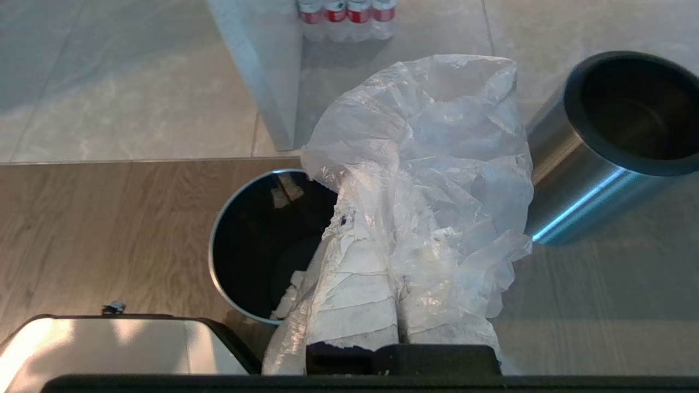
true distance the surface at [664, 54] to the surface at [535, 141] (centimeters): 66.0
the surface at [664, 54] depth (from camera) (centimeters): 91.8
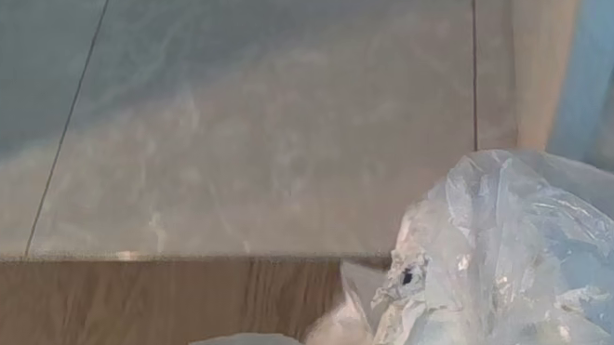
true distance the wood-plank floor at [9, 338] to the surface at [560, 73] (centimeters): 74.7
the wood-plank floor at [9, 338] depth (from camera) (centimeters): 82.8
